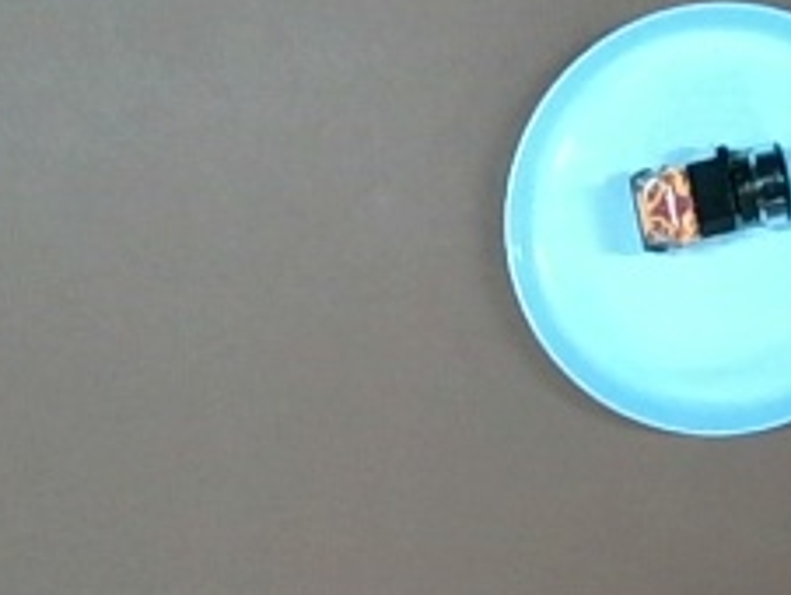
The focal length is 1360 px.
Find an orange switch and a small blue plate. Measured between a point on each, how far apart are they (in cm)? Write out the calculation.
Orange switch: pixel (708, 194), depth ~ 57.7 cm
Small blue plate: pixel (750, 358), depth ~ 61.5 cm
Offset in the image plane ~ 7.0 cm
Depth offset = 61.5 - 57.7 = 3.8 cm
Straight-line distance = sqrt(offset in the image plane**2 + depth offset**2) = sqrt(7.0**2 + 3.8**2) = 8.0 cm
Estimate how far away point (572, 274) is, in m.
0.609
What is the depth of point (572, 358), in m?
0.609
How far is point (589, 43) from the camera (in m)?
0.595
